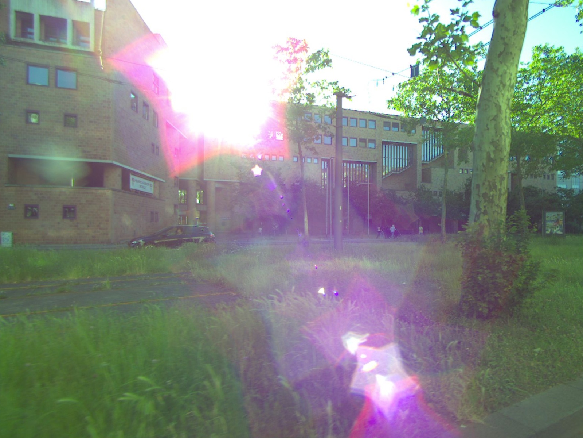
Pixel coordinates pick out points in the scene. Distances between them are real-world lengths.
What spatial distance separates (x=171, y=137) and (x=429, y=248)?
35.2m

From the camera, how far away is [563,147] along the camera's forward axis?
36211 mm

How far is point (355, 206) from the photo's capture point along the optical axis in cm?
4780

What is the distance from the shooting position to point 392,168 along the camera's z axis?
66.0 m

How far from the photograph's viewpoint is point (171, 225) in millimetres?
43352

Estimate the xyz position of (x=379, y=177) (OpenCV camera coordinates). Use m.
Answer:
(16.75, -7.52, 67.73)

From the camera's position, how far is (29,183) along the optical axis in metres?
26.2

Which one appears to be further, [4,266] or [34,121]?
[34,121]

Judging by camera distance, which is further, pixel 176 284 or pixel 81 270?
pixel 81 270

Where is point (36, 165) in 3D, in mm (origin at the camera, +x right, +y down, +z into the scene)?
(-20132, -4033, 28634)

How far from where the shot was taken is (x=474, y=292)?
446cm

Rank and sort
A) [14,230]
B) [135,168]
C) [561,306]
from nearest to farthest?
1. [561,306]
2. [14,230]
3. [135,168]

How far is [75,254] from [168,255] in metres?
2.80

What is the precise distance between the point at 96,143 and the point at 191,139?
26.9 metres

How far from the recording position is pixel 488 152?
4671mm

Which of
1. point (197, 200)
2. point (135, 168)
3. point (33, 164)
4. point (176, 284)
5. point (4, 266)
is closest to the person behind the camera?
point (176, 284)

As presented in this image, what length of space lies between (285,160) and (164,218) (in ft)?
75.4

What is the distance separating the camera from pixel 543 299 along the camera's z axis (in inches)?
207

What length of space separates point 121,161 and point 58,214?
6162mm

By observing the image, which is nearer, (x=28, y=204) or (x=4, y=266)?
(x=4, y=266)

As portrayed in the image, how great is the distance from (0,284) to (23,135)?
23212 millimetres

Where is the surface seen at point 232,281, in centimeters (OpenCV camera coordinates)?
(-137, 138, 829)

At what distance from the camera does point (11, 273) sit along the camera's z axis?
919cm
